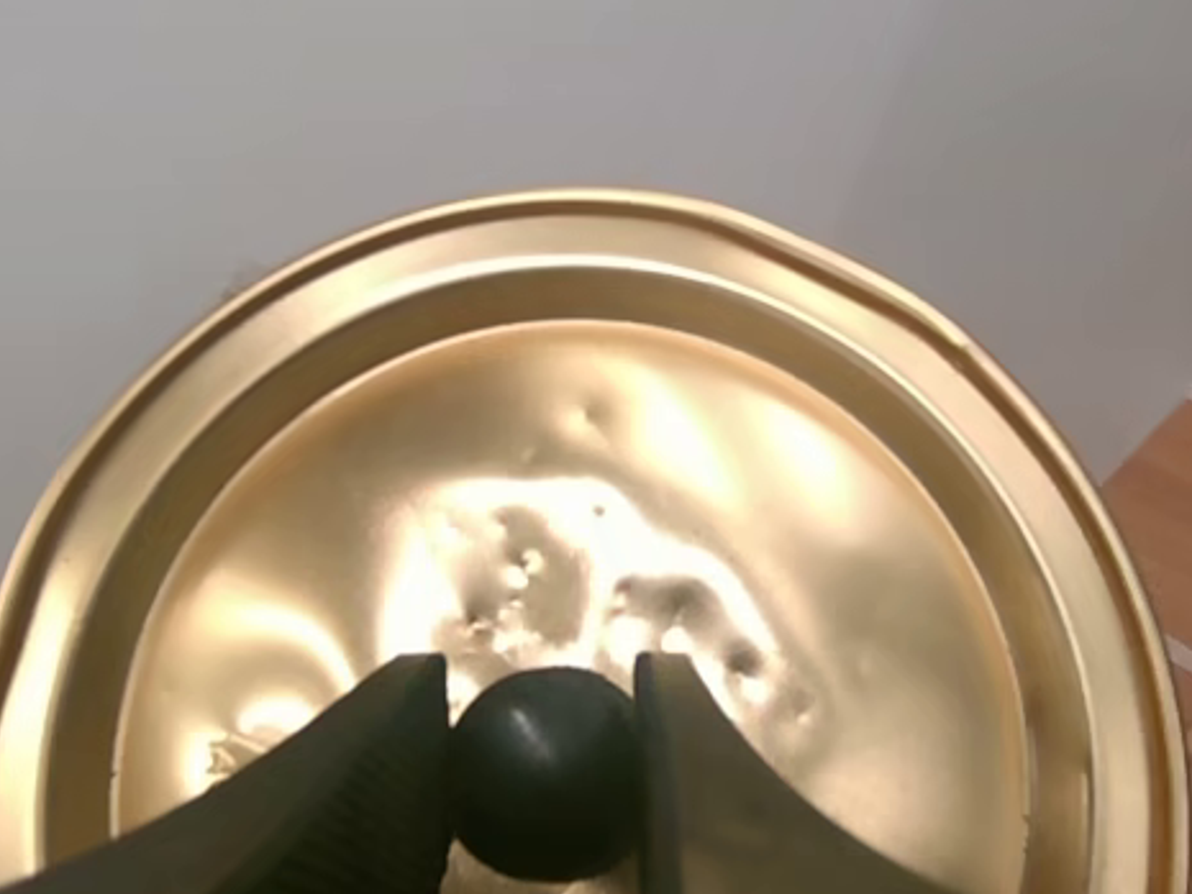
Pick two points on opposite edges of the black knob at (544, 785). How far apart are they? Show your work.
Physical span ≈ 2.5 cm
Opposite edges: (544, 669), (544, 879)
Span in the image = 879 - 669 = 210 px
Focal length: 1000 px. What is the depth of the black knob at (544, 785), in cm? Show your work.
Distance = focal length * physical span / span in the image = 1000 * 2.5 / 210 = 11.9 cm
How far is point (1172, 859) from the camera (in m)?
0.12
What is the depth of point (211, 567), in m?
0.15
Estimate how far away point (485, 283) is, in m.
0.15
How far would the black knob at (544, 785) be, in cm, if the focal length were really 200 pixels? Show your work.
Distance = focal length * physical span / span in the image = 200 * 2.5 / 210 = 2.4 cm
